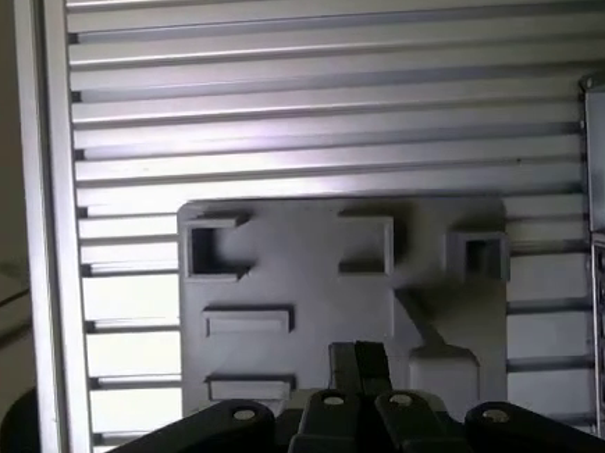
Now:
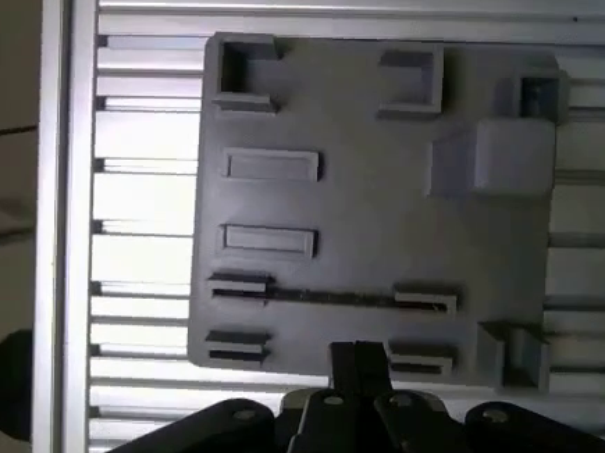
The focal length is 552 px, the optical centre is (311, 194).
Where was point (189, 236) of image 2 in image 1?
[178, 384]
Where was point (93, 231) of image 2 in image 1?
[90, 386]
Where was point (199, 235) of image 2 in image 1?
[187, 388]
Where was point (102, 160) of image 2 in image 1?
[92, 322]
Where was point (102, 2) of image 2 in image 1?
[78, 177]
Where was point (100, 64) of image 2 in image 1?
[83, 235]
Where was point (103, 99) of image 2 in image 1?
[88, 266]
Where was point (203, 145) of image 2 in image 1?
[183, 311]
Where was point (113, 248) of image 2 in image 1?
[109, 401]
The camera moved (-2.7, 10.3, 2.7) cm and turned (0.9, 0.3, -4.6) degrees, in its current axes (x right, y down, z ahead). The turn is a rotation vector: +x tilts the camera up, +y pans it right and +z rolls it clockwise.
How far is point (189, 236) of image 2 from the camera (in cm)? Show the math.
Match in image 1: (178, 384)
Lens distortion: small
Without the rotation = (178, 384) rotated by (-0.9, -0.3, 4.6) degrees = (159, 383)
Shift in y = 383 - 236 = 147 px
Pixels from centre = 383 - 194 = 189 px
Depth = (focal length × move down - pixels from centre × move ahead) / shift = (552 × 10.3 - 189 × 2.7) / 147 = (5685.6 - 510.3) / 147 = 5175.3 / 147 = 35.2 cm
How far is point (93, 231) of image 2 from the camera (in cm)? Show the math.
Match in image 1: (90, 386)
Lens distortion: small
Without the rotation = (90, 386) rotated by (-0.9, -0.3, 4.6) degrees = (70, 378)
Shift in y = 378 - 231 = 147 px
Pixels from centre = 378 - 194 = 184 px
Depth = (focal length × move down - pixels from centre × move ahead) / shift = (552 × 10.3 - 184 × 2.7) / 147 = (5685.6 - 496.8) / 147 = 5188.8 / 147 = 35.3 cm
